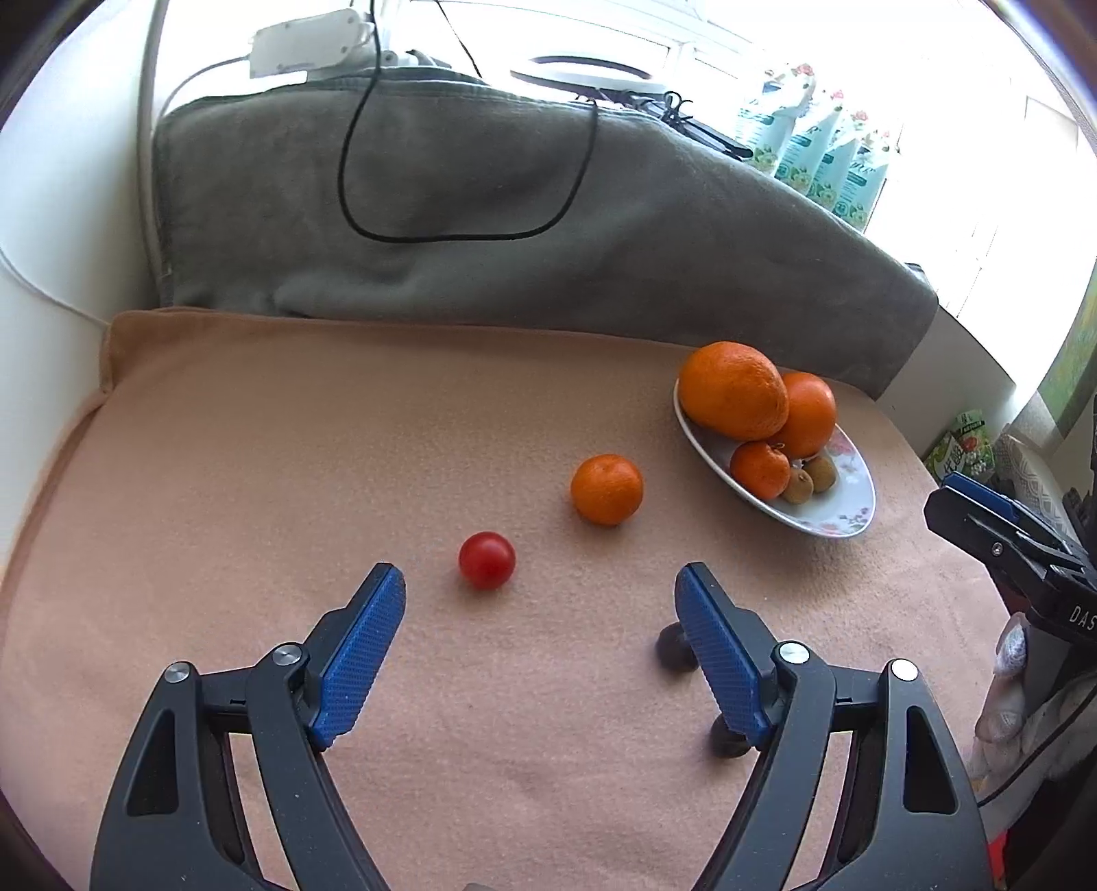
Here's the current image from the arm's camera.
Would the small red tomato make it through a 0.5 inches-wide passage?
Answer: No
Roughly how far is the small red tomato located at (485,558) from the flowered plate located at (843,512) in the actual scene?
Answer: About 9.6 inches.
What's the camera's distance to the small red tomato?
Answer: Looks like 6.8 inches.
what depth is the flowered plate at
Answer: About 9.4 inches from the camera.
